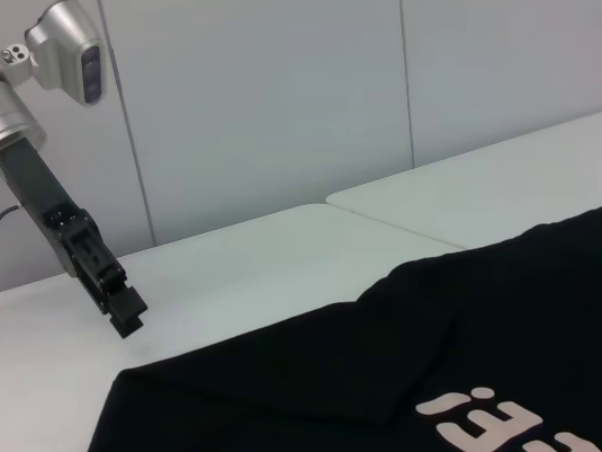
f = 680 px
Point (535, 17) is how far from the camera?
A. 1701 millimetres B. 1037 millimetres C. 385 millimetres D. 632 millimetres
B. 1037 millimetres
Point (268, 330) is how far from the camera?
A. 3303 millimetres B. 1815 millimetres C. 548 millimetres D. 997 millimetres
C. 548 millimetres
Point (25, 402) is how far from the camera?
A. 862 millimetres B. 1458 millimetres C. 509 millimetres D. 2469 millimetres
C. 509 millimetres
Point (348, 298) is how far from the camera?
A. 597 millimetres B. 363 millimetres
A. 597 millimetres
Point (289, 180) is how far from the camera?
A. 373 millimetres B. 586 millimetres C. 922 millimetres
C. 922 millimetres
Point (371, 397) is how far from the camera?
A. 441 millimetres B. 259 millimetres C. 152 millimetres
A. 441 millimetres
